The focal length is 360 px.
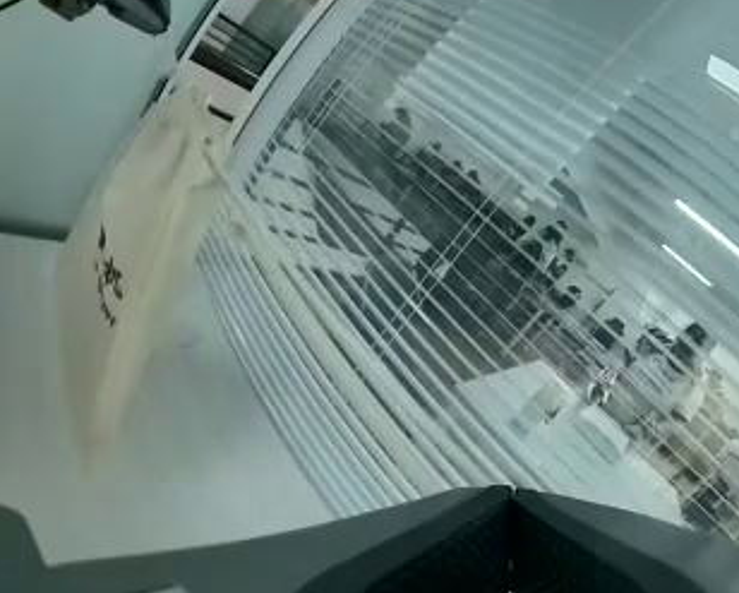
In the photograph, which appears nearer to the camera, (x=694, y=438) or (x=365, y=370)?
(x=694, y=438)

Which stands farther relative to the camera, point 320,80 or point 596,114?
point 320,80

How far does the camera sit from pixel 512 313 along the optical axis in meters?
0.37

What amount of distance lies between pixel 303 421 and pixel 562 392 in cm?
37.9

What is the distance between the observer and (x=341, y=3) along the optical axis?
618 millimetres

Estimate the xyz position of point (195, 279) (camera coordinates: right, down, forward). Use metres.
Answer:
(-0.329, -0.033, 0.717)

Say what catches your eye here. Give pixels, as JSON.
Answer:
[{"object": "bag", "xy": [133, 277]}]

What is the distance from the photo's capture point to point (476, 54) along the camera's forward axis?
1.456ft

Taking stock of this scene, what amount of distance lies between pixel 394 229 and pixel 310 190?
205mm

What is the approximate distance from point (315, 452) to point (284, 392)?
0.11m

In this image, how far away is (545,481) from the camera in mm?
313

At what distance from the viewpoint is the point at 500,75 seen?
415 mm

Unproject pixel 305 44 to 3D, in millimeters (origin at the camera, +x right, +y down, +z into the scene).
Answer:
(-150, -466, 654)

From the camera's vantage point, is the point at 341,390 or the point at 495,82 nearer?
the point at 495,82

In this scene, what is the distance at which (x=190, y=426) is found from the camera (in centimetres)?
47.4

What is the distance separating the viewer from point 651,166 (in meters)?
0.28

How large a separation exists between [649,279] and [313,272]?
18.63 inches

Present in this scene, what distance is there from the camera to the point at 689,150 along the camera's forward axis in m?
0.25
